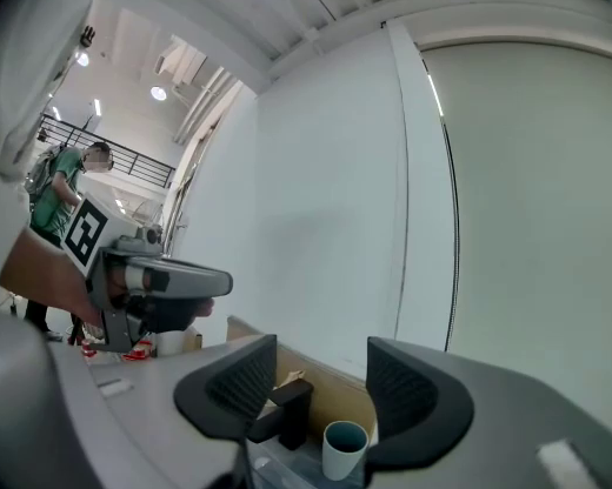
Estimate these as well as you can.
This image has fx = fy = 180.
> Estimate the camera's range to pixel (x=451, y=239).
~28 cm
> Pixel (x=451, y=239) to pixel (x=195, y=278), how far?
~41 cm
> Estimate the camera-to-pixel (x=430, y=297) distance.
~28 cm
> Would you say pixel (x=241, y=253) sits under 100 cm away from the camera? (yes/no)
Yes
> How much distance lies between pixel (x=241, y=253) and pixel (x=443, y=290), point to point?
~74 cm
